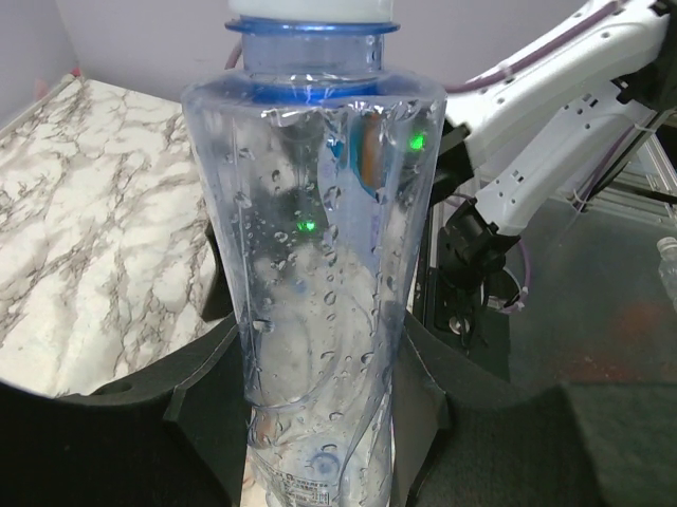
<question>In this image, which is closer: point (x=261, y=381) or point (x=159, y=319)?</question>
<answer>point (x=261, y=381)</answer>
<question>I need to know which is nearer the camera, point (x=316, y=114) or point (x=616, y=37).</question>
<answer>point (x=316, y=114)</answer>
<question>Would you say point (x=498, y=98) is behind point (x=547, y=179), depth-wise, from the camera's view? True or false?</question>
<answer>false</answer>
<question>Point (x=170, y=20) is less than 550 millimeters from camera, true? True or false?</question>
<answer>false</answer>
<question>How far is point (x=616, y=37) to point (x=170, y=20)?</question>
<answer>706 millimeters</answer>
